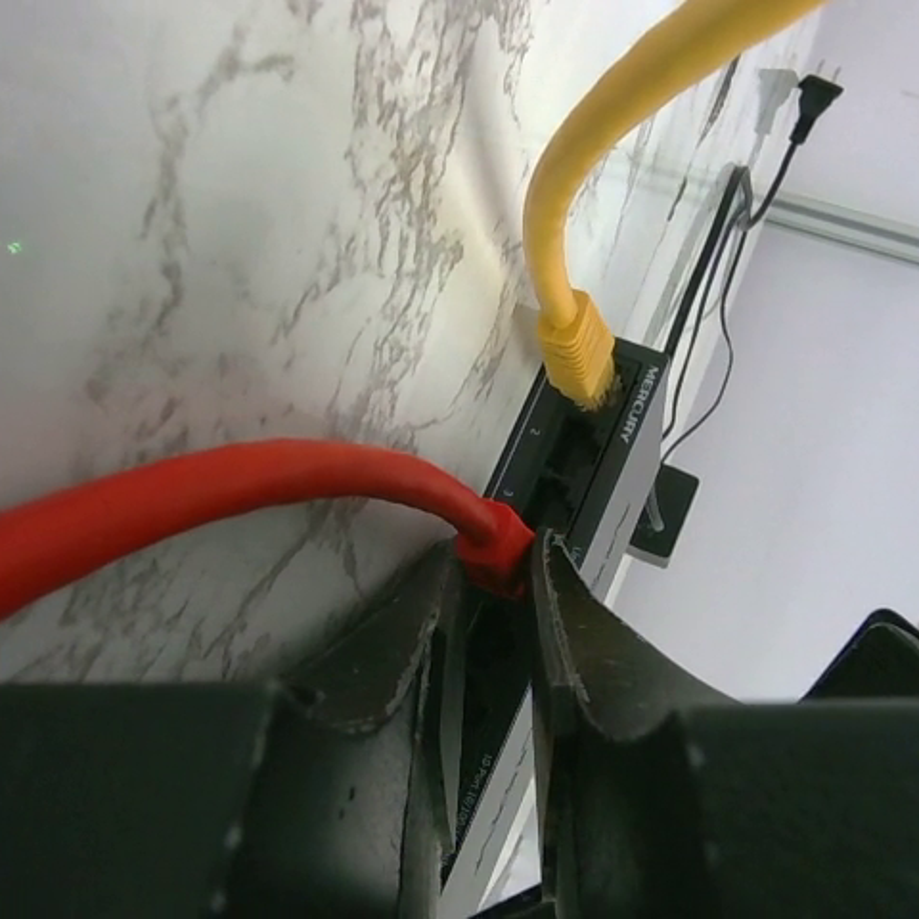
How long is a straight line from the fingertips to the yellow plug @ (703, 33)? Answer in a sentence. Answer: The yellow plug @ (703, 33) lies roughly 10.0 centimeters from the fingertips.
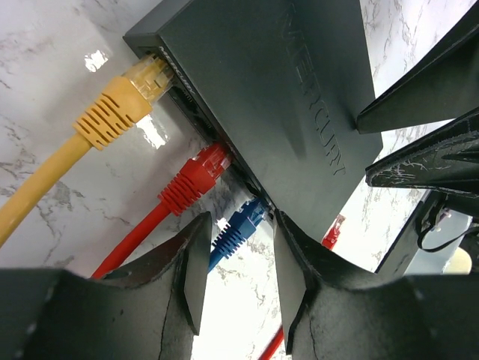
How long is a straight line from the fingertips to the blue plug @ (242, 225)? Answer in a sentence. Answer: The blue plug @ (242, 225) lies roughly 0.4 centimeters from the fingertips.
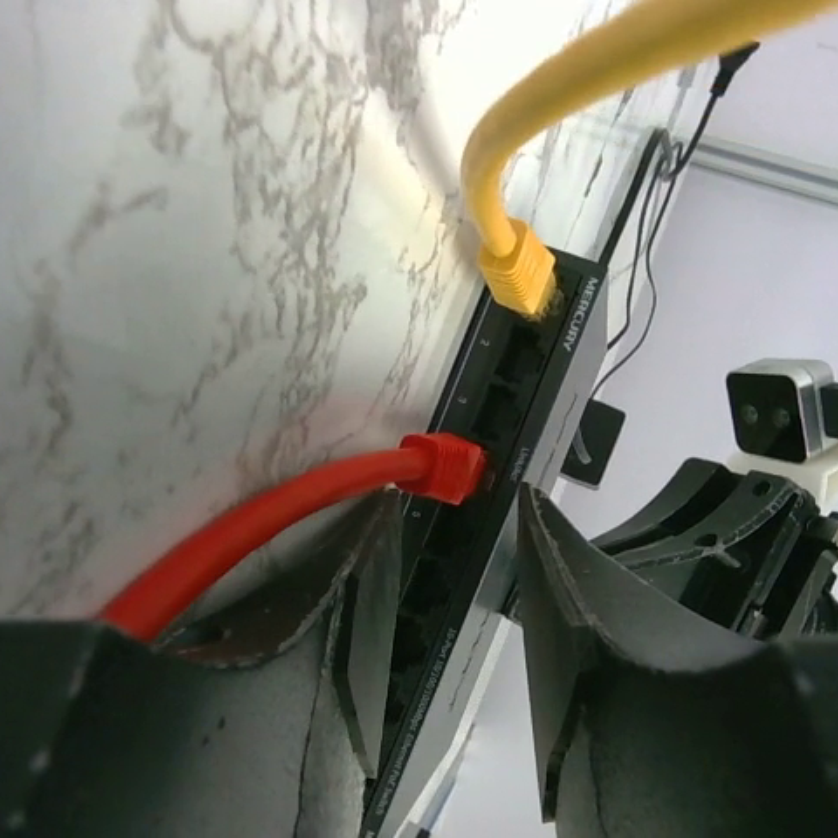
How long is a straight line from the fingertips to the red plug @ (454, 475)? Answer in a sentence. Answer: The red plug @ (454, 475) lies roughly 1.3 centimeters from the fingertips.
